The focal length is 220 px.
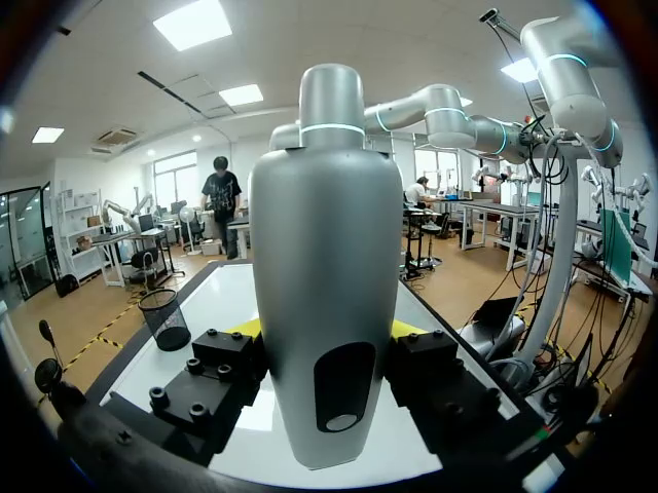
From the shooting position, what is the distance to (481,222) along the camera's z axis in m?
4.630

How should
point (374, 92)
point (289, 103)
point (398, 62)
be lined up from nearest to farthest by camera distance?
1. point (398, 62)
2. point (374, 92)
3. point (289, 103)

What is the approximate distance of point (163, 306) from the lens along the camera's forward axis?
11.10 inches

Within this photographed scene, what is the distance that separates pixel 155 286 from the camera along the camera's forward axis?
220.1 cm

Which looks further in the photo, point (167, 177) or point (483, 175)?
point (167, 177)

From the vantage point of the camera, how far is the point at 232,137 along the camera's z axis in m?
4.469

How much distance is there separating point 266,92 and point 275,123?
142.0 cm

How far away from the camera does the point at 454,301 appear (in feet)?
5.509

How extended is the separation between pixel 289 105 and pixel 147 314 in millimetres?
4058

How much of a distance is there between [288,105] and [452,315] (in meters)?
4.000

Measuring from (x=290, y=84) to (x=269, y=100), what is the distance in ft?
2.030

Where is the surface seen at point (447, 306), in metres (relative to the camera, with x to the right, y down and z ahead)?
(1.050, 0.582, 1.633)

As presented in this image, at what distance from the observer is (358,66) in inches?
84.64

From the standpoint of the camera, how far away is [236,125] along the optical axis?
3822mm

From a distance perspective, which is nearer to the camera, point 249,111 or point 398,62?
point 398,62

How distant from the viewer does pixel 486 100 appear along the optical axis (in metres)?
2.493

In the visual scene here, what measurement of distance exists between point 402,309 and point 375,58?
2855 millimetres

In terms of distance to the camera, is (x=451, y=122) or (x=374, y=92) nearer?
(x=451, y=122)

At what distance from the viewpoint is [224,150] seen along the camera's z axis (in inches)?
190.34

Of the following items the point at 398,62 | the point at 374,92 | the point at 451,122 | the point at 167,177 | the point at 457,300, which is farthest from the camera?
the point at 167,177

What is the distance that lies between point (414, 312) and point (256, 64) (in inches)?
114.49

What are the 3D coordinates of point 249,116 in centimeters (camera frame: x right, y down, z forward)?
(-149.4, -236.1, 347.0)

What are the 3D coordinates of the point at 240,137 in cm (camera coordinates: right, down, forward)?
(-215.6, -254.1, 461.3)
